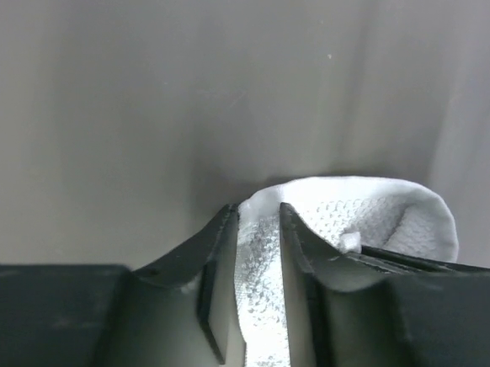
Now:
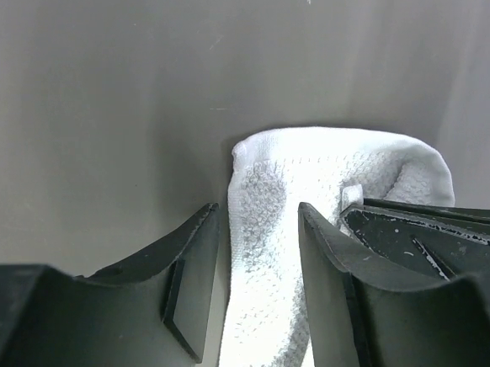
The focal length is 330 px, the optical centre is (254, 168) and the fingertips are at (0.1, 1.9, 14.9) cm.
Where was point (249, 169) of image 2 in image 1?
[255, 225]
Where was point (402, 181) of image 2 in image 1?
[403, 225]
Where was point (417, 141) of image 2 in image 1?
[417, 186]
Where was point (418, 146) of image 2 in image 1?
[418, 190]
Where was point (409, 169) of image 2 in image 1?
[412, 213]
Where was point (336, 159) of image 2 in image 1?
[335, 208]
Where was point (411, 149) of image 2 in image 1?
[412, 193]
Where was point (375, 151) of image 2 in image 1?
[376, 196]
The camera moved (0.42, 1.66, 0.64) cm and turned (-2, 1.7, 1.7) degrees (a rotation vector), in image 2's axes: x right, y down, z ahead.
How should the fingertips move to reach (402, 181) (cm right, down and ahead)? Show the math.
Match in image 1: (403, 225)
Lens distortion: small
Without the rotation = (403, 225) rotated by (2, -1.7, -1.7) degrees = (392, 208)
Disparity in y = 208 - 181 = 27 px
Pixels from centre = 208 - 168 = 40 px
Depth = (focal length × move down - pixels from centre × move ahead) / disparity = (330 × 1.66 - 40 × 0.64) / 27 = (547.8 - 25.6) / 27 = 522.2 / 27 = 19.3 cm
Right of the camera = (x - centre x) × depth / focal length = (402 - 254) × 19.3 / 330 = 8.7 cm
Down from the camera = (y - centre y) × depth / focal length = (181 - 168) × 19.3 / 330 = 0.8 cm
Offset = (right, down, depth) - fingertips = (8.7, 0.8, 19.3) - (0.1, 1.9, 14.9) = (8.6, -1.1, 4.4) cm
If I closed now, would that point be between the fingertips? no
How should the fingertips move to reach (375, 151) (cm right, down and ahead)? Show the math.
Match in image 1: (376, 196)
Lens distortion: small
Without the rotation = (376, 196) rotated by (2, -1.7, -1.7) degrees = (365, 181)
Disparity in y = 181 - 151 = 30 px
Pixels from centre = 181 - 168 = 13 px
Depth = (focal length × move down - pixels from centre × move ahead) / disparity = (330 × 1.66 - 13 × 0.64) / 30 = (547.8 - 8.32) / 30 = 539.48 / 30 = 18.0 cm
Right of the camera = (x - centre x) × depth / focal length = (375 - 254) × 18.0 / 330 = 6.6 cm
Down from the camera = (y - centre y) × depth / focal length = (151 - 168) × 18.0 / 330 = -0.9 cm
Offset = (right, down, depth) - fingertips = (6.6, -0.9, 18.0) - (0.1, 1.9, 14.9) = (6.5, -2.8, 3.1) cm
If I closed now, would that point be between the fingertips? no
